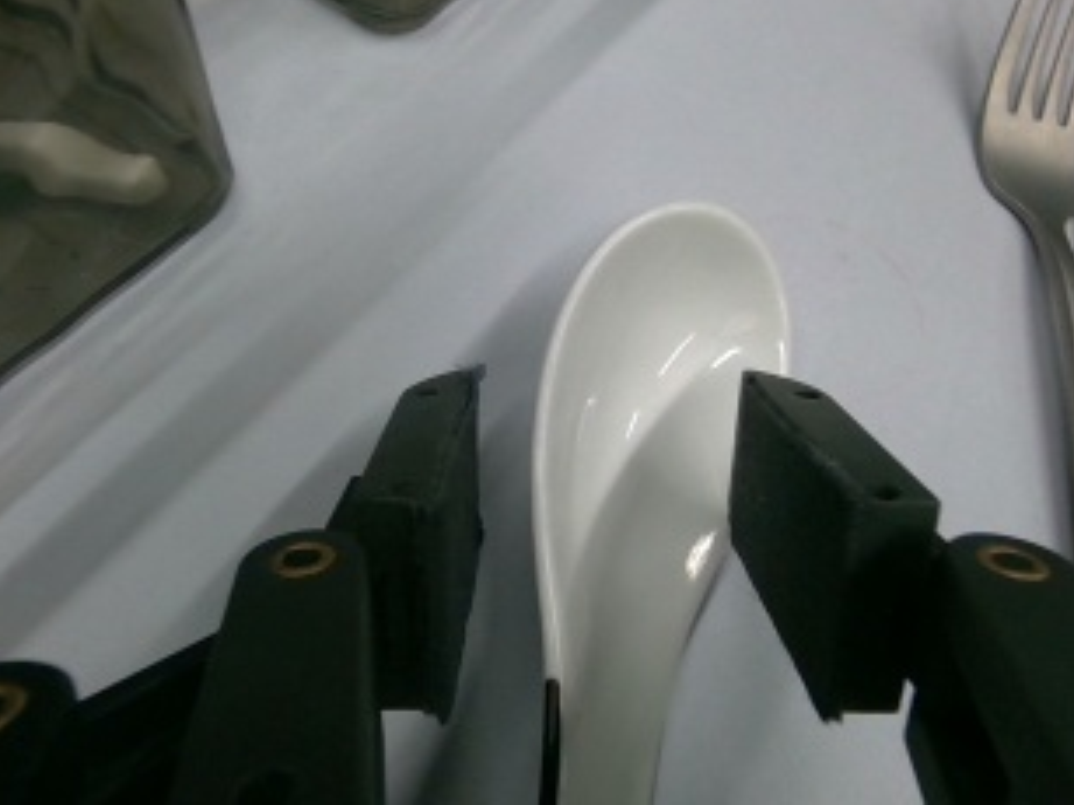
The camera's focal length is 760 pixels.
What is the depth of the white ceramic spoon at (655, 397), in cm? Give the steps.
Actual size: about 7.3 cm
Opposite edges: (559, 699), (715, 209)
Size in pixels = sqrt((715 - 559)^2 + (699 - 209)^2) = 514 px
Distance = focal length * actual size / size in pixels = 760 * 7.3 / 514 = 10.8 cm
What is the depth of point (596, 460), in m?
0.103
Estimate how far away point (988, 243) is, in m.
0.149
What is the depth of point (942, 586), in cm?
6.4
